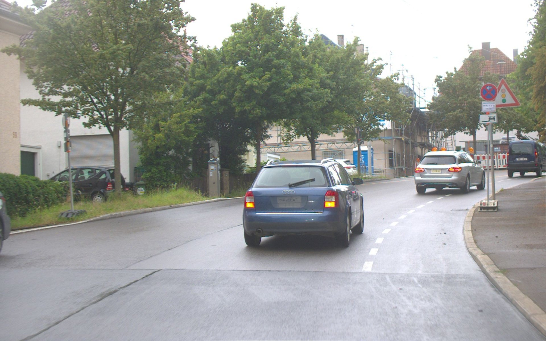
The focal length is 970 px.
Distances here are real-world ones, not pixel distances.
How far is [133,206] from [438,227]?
406 inches

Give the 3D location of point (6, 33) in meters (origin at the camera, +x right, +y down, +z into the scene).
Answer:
(-8.82, -4.43, 32.52)

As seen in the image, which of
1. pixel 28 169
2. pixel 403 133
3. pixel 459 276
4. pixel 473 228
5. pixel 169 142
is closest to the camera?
pixel 459 276

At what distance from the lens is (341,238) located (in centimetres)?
1536

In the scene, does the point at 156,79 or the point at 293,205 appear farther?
the point at 156,79

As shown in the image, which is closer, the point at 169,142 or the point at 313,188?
the point at 313,188

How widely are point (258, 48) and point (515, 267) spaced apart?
28.5 m

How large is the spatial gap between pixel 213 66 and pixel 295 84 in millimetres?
3557

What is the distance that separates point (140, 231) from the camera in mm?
19673

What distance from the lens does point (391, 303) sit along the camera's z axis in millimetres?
9908

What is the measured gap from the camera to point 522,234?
56.2 ft

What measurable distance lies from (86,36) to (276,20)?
44.9ft

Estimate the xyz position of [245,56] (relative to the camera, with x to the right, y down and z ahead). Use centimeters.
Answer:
(-105, -445, 3936)

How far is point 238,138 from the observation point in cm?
4194

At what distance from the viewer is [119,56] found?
26608 millimetres

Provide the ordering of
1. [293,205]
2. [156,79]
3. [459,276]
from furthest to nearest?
[156,79], [293,205], [459,276]

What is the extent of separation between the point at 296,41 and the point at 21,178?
15.5m

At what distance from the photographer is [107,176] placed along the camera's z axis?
37.1 metres

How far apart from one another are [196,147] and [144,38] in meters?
12.7

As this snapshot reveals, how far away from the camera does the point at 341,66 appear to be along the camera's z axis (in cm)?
4601

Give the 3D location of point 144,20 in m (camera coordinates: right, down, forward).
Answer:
(-3.47, -3.99, 26.73)

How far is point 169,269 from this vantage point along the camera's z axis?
12.7m
